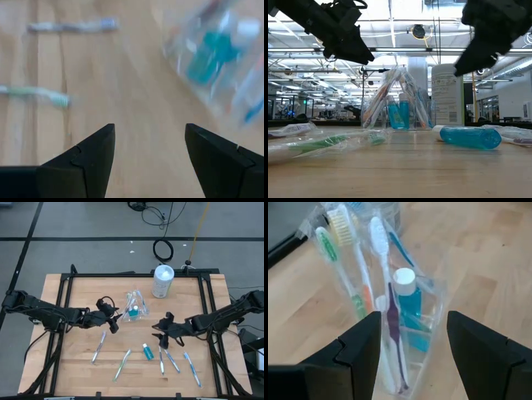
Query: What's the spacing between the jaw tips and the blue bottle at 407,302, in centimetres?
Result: about 12.1 cm
